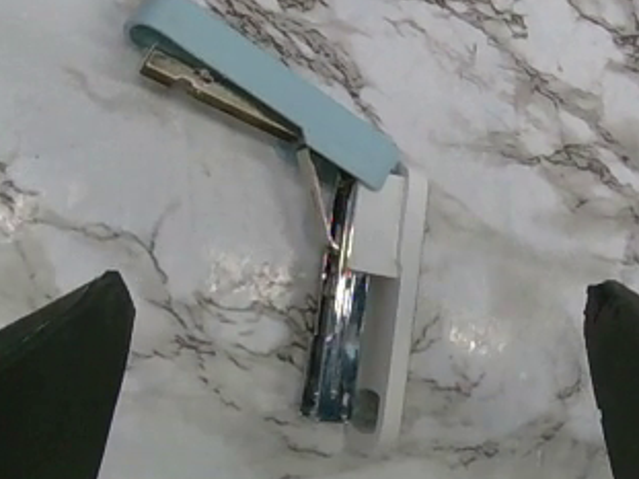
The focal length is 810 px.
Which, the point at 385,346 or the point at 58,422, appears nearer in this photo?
the point at 58,422

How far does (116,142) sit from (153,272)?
0.05m

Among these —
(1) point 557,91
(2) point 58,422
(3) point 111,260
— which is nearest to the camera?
(2) point 58,422

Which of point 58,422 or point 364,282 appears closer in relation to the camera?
point 58,422

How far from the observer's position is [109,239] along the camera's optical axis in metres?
0.28

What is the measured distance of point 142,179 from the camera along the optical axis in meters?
0.28

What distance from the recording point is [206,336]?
0.939ft

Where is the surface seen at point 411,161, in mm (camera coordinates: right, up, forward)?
(38, 32, 324)

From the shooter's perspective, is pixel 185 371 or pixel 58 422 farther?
pixel 185 371

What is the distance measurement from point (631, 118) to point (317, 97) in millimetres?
179

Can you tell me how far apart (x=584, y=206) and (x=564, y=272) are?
33mm

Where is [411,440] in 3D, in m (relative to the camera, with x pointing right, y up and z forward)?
(0.036, -0.078, 0.316)

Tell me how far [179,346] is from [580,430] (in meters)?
0.18

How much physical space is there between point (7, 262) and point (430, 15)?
190 millimetres

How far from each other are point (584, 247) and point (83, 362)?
27.7 centimetres

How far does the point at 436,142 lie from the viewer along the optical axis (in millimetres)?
329

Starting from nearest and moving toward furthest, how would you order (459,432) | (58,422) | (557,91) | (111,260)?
(58,422), (111,260), (459,432), (557,91)

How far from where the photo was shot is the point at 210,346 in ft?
0.94

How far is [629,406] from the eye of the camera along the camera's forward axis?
120 millimetres

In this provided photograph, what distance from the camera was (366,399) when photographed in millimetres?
289

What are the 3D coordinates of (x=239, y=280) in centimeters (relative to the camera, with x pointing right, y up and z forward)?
(-2.8, -1.4, 29.2)

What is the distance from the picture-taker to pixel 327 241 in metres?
0.30

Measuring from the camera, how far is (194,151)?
288mm
